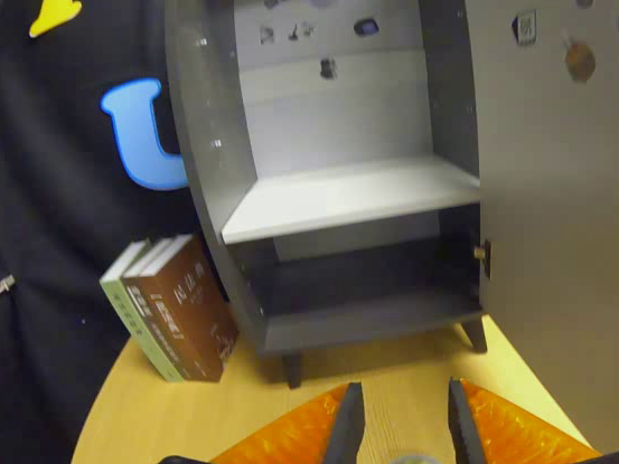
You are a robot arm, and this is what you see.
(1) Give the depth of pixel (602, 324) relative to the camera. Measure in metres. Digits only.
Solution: 0.202
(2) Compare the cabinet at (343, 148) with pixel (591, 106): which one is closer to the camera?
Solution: pixel (591, 106)
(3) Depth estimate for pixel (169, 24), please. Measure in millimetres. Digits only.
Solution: 328
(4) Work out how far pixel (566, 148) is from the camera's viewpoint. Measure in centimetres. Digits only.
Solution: 21.6
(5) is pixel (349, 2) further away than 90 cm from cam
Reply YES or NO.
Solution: NO
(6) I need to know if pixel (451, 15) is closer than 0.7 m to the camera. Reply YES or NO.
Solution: YES
